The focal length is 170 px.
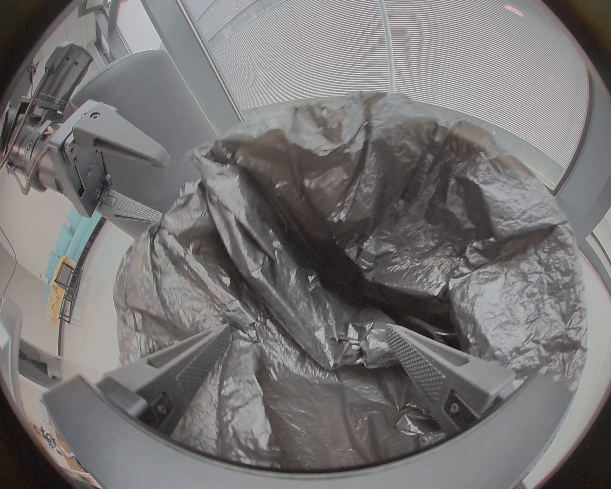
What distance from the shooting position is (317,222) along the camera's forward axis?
0.426 feet

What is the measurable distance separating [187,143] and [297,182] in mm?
261

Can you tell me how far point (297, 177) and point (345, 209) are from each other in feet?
0.14

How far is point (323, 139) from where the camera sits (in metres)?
0.10

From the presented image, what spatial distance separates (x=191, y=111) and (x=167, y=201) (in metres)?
0.17

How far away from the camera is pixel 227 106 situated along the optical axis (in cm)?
71.7

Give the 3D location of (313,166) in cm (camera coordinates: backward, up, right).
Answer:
(-10.4, 5.2, 0.5)

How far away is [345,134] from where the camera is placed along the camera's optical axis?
9.2 cm

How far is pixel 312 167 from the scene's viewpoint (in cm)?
10.5

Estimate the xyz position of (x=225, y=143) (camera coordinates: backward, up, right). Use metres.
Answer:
(-0.102, 0.073, -0.057)

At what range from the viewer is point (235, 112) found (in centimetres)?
76.9

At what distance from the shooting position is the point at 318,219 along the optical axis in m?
0.13

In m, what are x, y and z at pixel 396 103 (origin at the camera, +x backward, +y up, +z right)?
(-0.078, 0.090, 0.058)

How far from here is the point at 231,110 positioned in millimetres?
746

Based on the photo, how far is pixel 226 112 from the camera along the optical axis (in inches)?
29.01

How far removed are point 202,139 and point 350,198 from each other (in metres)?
0.31

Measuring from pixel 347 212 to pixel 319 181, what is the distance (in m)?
0.03

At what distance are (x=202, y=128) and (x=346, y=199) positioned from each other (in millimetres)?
327
